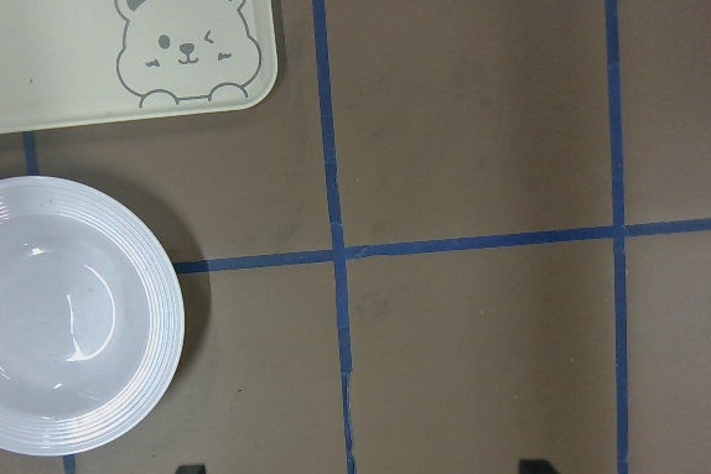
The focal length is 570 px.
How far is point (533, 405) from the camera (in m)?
0.502
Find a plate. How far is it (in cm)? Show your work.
Pixel: (51, 319)
Edge pixels: (51, 177), (51, 454)
Apparent span = 454 - 177 = 277 px
Actual span ≈ 22.5 cm
Depth = focal length * actual span / apparent span = 570 * 22.5 / 277 = 46.3 cm
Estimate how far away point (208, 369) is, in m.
0.491
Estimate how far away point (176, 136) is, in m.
0.468
